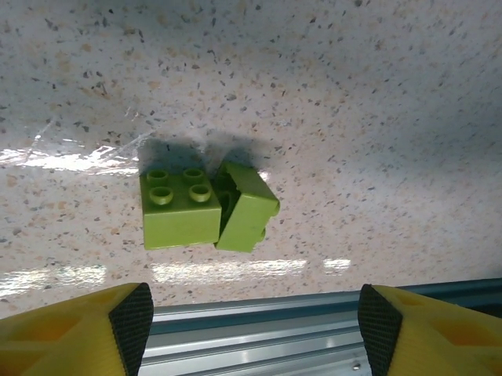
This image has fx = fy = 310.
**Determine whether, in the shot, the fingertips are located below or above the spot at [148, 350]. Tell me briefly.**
In the shot, the fingertips are above the spot at [148, 350].

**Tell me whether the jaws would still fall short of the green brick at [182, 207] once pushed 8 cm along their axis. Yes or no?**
No

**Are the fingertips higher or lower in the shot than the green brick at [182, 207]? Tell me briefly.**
In the shot, the fingertips appear lower than the green brick at [182, 207].

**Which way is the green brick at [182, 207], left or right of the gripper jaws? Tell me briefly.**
For alignment with the green brick at [182, 207], the direction of travel is left.

